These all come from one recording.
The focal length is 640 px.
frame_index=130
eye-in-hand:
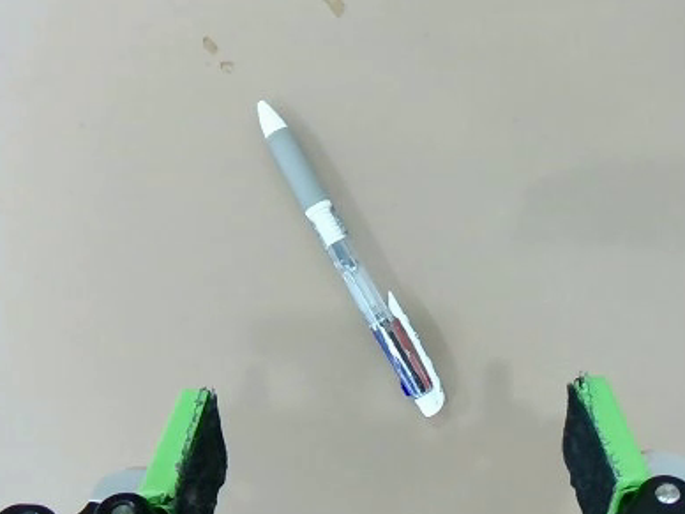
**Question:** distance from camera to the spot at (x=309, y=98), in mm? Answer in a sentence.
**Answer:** Relative to the camera, the spot at (x=309, y=98) sits at a depth of 257 mm.

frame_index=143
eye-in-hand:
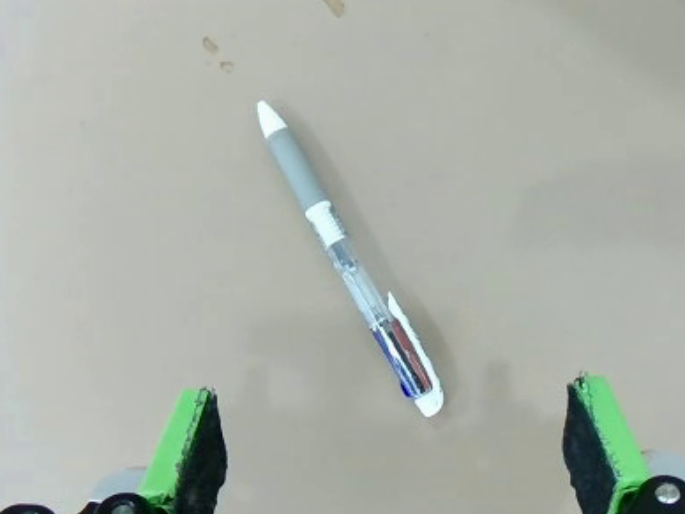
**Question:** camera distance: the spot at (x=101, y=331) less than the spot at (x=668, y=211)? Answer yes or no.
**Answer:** No.

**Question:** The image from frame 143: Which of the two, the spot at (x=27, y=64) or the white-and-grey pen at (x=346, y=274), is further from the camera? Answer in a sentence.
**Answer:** Of the pair the spot at (x=27, y=64) and the white-and-grey pen at (x=346, y=274), the one farther out is the spot at (x=27, y=64).

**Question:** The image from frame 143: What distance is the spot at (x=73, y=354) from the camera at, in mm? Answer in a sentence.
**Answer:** Looking through the camera, the spot at (x=73, y=354) is about 270 mm away.

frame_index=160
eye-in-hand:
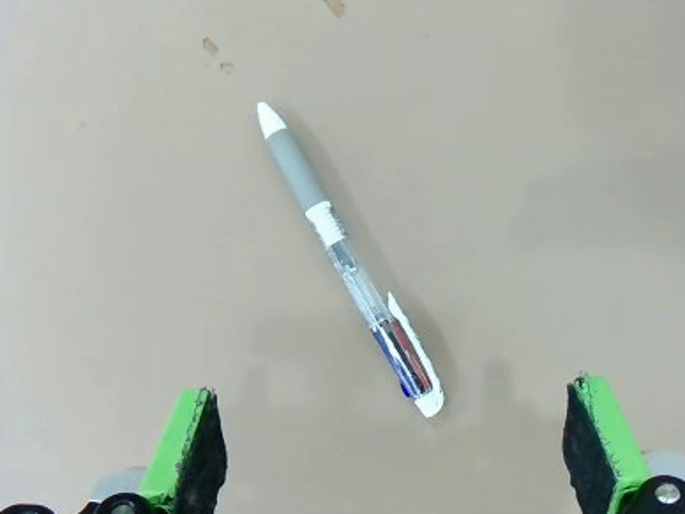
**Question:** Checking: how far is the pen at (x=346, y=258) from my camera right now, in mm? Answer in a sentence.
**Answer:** The depth of the pen at (x=346, y=258) is 242 mm.

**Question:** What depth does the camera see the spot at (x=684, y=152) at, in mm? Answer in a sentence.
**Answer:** The scene depth at the spot at (x=684, y=152) is 227 mm.

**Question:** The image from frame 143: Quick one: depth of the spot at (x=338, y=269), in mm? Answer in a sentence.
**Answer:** Judging by eye, the spot at (x=338, y=269) is 244 mm from the camera.

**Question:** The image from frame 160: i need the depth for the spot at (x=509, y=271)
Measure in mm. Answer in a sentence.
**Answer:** Judging by eye, the spot at (x=509, y=271) is 238 mm from the camera.

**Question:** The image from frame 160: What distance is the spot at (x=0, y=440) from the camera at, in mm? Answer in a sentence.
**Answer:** The spot at (x=0, y=440) appears at a camera distance of 276 mm.

